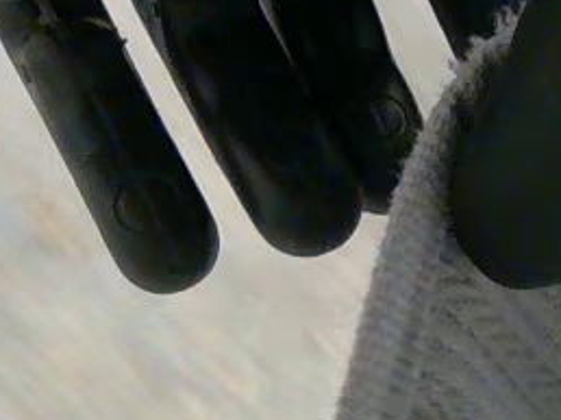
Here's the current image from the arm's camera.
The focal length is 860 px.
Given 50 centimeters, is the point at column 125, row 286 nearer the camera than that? No.
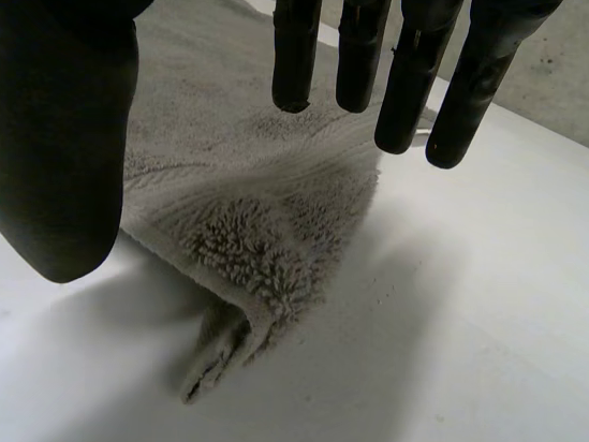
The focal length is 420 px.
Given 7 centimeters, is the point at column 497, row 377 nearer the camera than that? No.
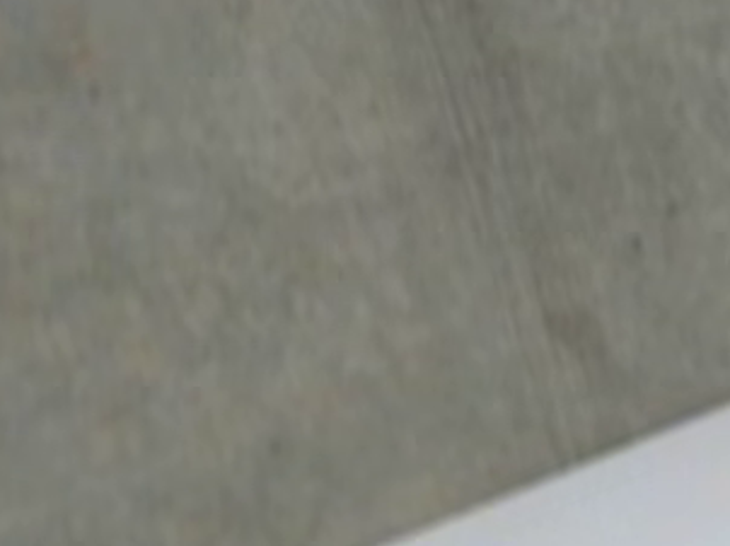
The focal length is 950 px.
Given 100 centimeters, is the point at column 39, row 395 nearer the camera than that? Yes.
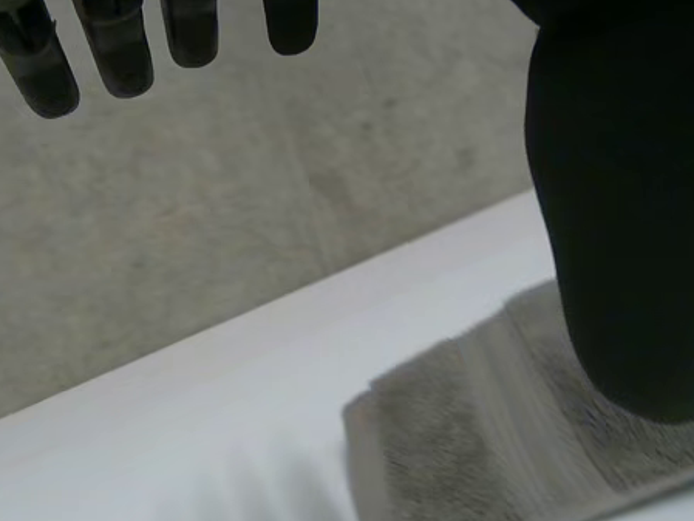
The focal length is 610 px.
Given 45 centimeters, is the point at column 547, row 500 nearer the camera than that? Yes.
